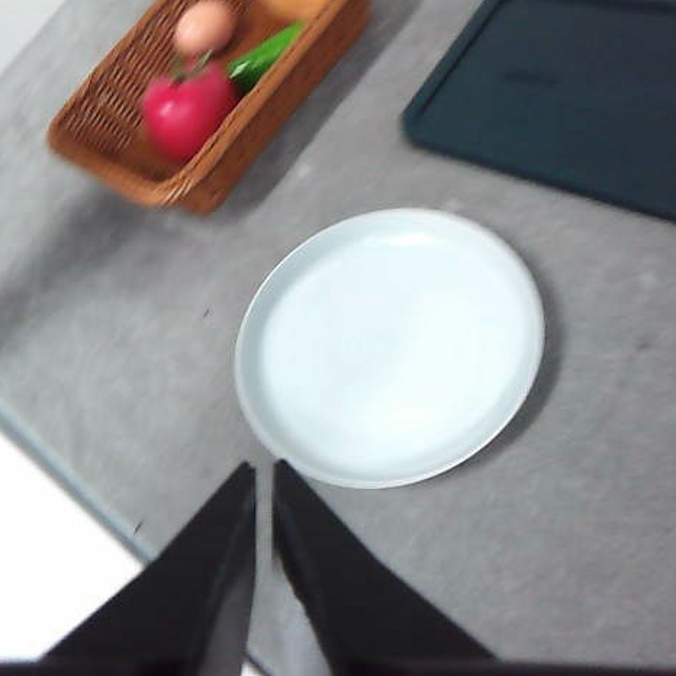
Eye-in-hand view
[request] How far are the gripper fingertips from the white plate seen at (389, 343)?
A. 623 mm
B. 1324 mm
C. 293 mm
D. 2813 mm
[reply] C
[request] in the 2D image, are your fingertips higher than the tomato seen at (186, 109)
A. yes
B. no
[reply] B
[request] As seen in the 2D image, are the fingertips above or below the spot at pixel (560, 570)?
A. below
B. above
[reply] B
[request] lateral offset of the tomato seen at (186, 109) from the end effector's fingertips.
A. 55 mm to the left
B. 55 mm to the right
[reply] A
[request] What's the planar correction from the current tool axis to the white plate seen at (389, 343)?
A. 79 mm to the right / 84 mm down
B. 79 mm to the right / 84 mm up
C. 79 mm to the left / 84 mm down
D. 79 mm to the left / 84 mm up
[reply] A
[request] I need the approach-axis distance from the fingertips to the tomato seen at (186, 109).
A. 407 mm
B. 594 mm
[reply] A
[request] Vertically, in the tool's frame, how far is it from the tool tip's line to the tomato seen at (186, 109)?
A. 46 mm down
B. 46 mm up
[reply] B
